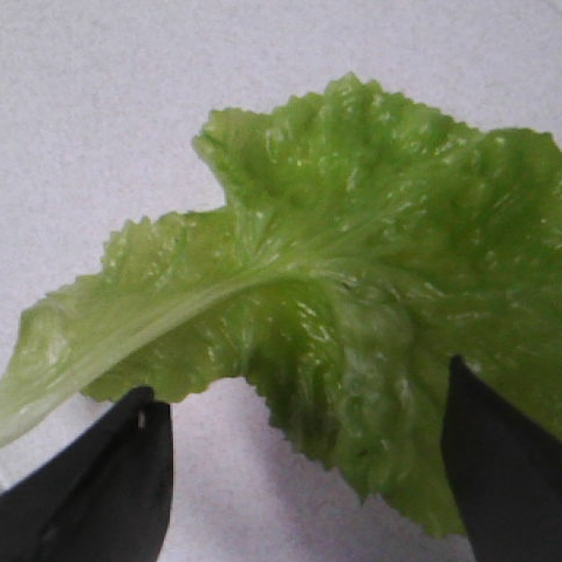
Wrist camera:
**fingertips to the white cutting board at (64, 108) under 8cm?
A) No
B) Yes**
A

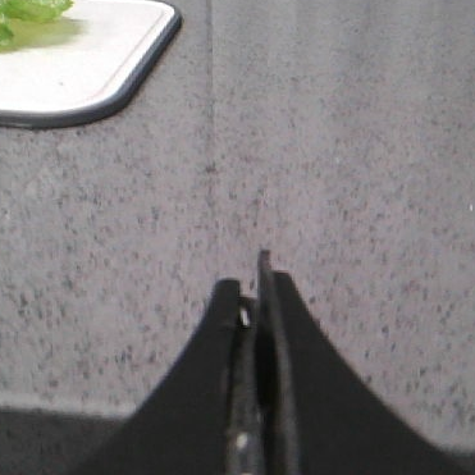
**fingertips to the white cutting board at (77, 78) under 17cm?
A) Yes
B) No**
B

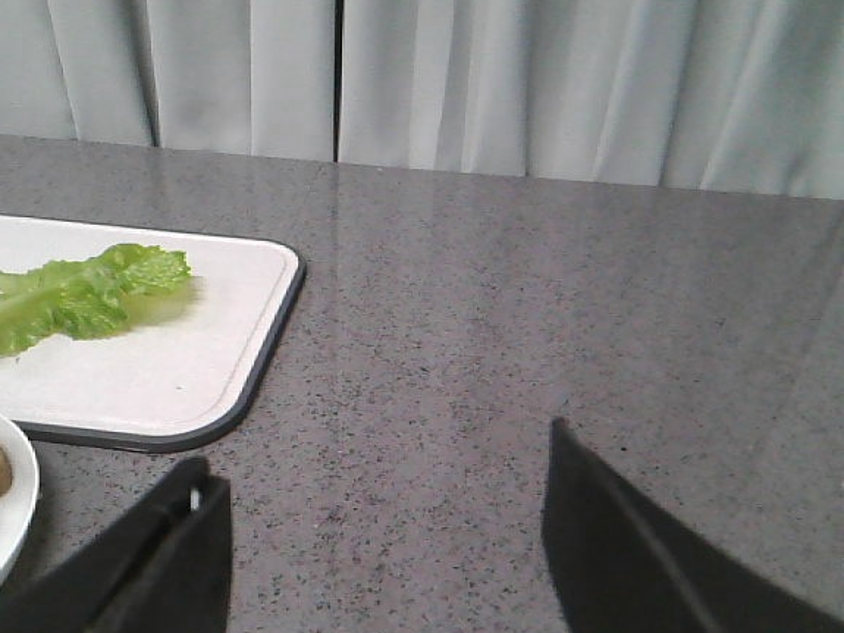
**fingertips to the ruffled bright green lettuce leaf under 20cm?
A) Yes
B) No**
B

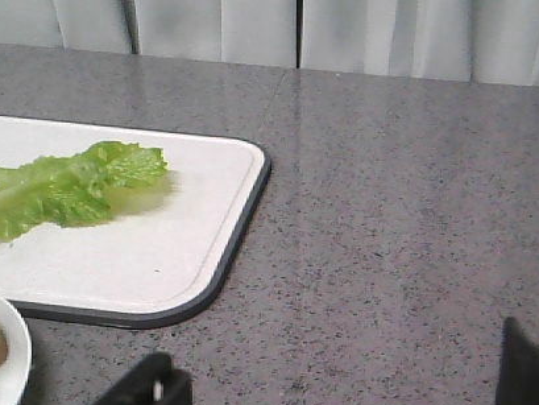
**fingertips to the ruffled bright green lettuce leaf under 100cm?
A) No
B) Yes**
B

